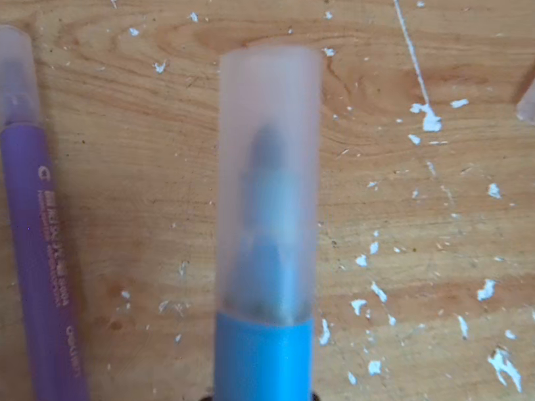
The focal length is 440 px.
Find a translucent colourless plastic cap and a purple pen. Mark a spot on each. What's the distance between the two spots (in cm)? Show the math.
Translucent colourless plastic cap: at (269, 77), depth ≈ 6.2 cm
Purple pen: at (60, 381), depth ≈ 13.6 cm
Gap in the image plane ≈ 9.6 cm
Depth gap = 13.6 - 6.2 = 7.4 cm
Total distance = sqrt(gap in the image plane^2 + depth gap^2) = sqrt(9.6^2 + 7.4^2) = 12.1 cm
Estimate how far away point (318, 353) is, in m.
0.172
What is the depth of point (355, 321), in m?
0.179
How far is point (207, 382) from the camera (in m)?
0.158
